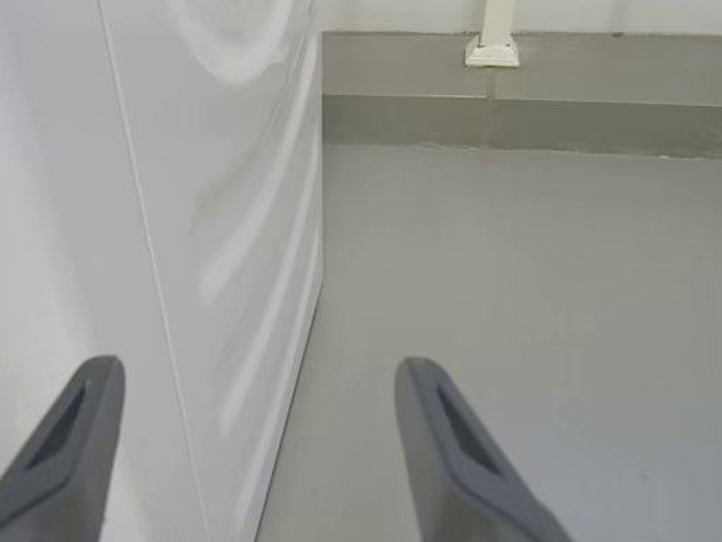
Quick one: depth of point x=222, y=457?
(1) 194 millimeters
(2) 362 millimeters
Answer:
2
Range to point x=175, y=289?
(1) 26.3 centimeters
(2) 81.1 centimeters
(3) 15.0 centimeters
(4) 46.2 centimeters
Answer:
1
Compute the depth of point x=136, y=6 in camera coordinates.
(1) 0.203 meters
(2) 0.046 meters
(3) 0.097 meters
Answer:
1
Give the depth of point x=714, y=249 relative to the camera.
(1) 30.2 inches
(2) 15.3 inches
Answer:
1
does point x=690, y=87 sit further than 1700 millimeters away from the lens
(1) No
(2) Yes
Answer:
1
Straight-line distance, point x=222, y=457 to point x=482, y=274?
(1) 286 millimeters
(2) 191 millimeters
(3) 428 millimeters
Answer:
3
